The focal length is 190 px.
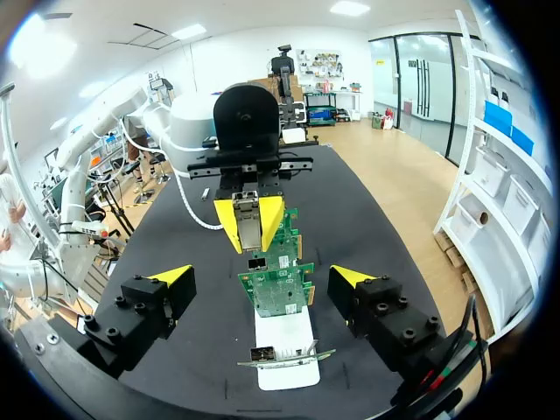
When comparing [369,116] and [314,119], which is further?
[369,116]

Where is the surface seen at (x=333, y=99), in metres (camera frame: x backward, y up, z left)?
(-3.455, 2.335, -1.448)

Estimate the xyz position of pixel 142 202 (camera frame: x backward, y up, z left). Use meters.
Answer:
(-2.224, 0.023, 1.826)

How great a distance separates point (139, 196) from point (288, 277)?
2.995 metres

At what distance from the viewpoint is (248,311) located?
9.94 inches

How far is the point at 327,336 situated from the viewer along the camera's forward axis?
0.200 metres

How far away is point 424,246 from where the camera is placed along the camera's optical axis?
0.985m

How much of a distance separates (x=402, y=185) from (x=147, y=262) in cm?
212.4

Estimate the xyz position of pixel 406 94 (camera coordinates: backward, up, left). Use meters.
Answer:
(-2.517, 2.298, -2.871)

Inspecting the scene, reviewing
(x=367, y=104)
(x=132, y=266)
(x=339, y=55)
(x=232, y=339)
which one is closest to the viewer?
(x=232, y=339)

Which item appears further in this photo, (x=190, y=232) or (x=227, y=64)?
(x=227, y=64)

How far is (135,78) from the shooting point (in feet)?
9.247

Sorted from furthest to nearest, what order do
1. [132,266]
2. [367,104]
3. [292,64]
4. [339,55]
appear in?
[367,104] > [339,55] > [292,64] > [132,266]

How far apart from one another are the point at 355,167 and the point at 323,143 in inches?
34.24

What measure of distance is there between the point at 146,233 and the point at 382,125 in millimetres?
4125

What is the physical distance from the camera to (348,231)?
35.2 cm

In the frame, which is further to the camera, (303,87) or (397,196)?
(303,87)

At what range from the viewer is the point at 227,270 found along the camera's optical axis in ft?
1.056

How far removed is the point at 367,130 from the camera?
3013 millimetres

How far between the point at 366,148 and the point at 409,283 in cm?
264.3

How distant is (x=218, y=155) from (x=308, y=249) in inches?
9.41

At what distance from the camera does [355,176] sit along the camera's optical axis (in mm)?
512

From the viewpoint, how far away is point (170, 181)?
0.681 metres
